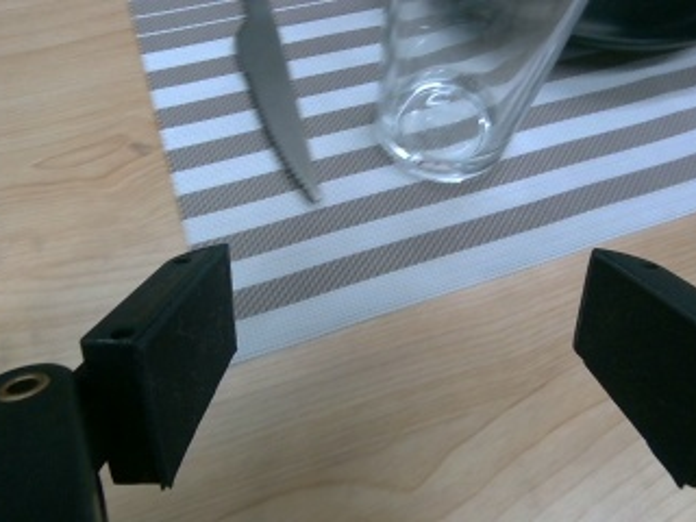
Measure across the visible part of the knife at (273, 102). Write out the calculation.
True span ≈ 1.8 cm
Edges: (254, 108), (293, 97)
Span in the image = sqrt((293 - 254)^2 + (108 - 97)^2) = 41 px
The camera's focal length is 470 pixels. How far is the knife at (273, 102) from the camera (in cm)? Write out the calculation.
Distance from the camera = focal length * true span / span in the image = 470 * 1.8 / 41 = 20.6 cm
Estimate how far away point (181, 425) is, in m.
0.077
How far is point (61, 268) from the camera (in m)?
0.170
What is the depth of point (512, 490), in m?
0.149
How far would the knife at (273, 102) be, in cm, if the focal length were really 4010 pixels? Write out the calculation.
Distance from the camera = focal length * true span / span in the image = 4010 * 1.8 / 41 = 176.0 cm
